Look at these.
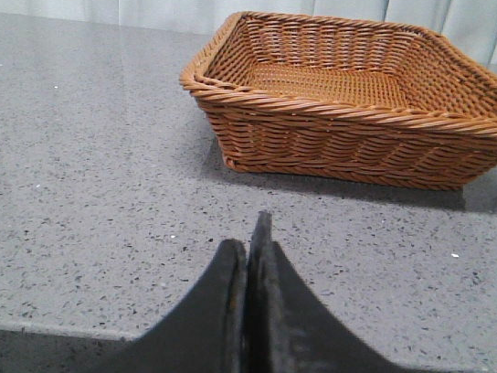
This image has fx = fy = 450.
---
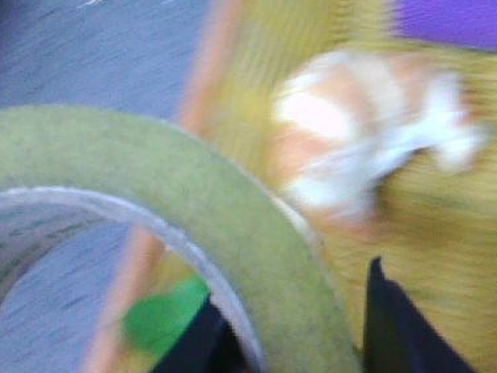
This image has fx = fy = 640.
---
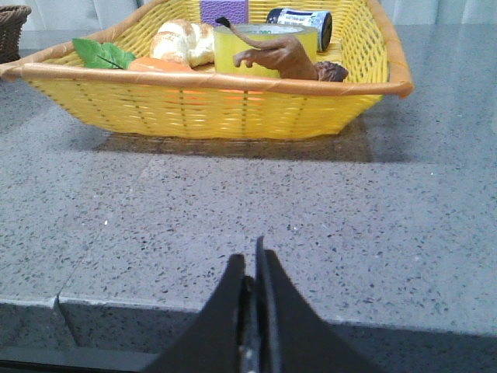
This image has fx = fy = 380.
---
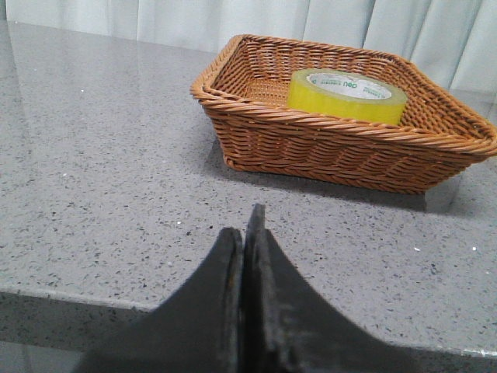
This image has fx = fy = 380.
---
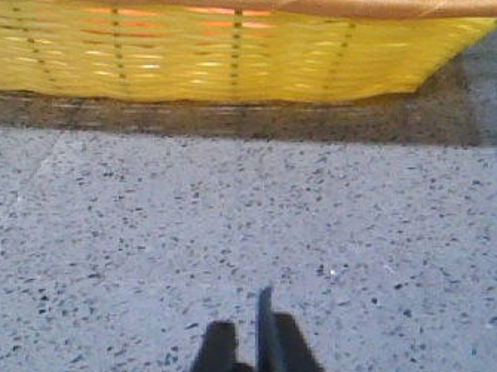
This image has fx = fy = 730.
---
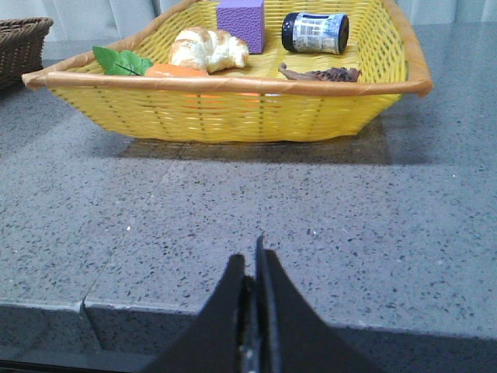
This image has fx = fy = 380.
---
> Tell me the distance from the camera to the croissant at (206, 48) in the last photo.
The croissant at (206, 48) in the last photo sits about 45.7 cm away.
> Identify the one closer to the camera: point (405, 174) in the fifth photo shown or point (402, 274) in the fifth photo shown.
Point (402, 274) in the fifth photo shown.
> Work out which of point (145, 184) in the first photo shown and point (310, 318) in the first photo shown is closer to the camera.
Pretty sure it's point (310, 318) in the first photo shown.
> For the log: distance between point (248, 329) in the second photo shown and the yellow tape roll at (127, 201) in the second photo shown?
The distance is about 2.4 cm.
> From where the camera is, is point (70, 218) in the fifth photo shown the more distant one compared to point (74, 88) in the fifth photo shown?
No
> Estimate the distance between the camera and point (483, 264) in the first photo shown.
That's 24.9 cm.
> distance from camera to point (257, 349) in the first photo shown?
About 8.7 cm from the camera.
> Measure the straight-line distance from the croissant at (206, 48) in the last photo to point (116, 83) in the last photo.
Estimated: 20.9 cm.
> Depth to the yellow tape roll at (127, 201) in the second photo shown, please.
The yellow tape roll at (127, 201) in the second photo shown sits about 8.9 cm away.
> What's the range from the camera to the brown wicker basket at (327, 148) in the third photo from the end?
I'd estimate 28.3 cm.
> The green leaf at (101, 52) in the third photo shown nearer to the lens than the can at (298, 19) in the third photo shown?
Yes
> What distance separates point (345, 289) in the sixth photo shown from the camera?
Its depth is about 18.8 cm.
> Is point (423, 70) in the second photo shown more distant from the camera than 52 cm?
No
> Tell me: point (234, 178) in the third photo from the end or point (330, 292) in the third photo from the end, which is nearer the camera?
Looks like point (330, 292) in the third photo from the end.
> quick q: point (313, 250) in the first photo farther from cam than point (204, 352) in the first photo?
Yes
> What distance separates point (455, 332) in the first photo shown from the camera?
About 20.3 cm.
